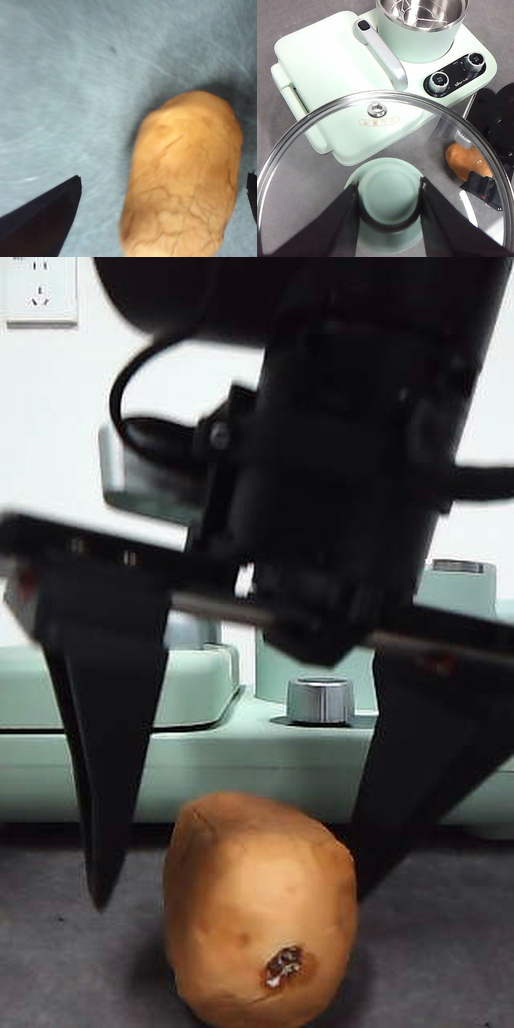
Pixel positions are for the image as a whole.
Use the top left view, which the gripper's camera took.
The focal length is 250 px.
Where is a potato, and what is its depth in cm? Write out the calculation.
Pixel: (183, 176)
Endpoints: (131, 167), (238, 188)
Apparent size = √((238 − 131)² + (188 − 167)²) = 109 px
Real size ≈ 4.6 cm
Depth = focal length × real size ÷ apparent size = 250 × 4.6 ÷ 109 = 10.6 cm
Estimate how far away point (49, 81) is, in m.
0.156
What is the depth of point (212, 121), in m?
0.103
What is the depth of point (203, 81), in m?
0.141
